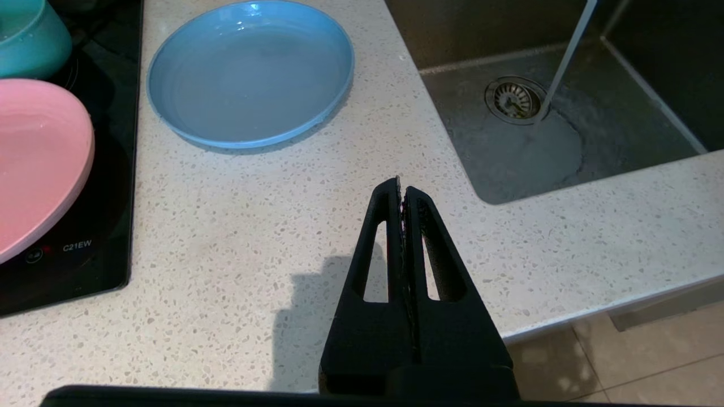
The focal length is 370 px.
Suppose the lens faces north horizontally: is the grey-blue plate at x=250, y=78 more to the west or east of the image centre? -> west
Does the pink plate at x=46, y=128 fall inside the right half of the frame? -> no
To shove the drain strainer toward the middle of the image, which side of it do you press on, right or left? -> right
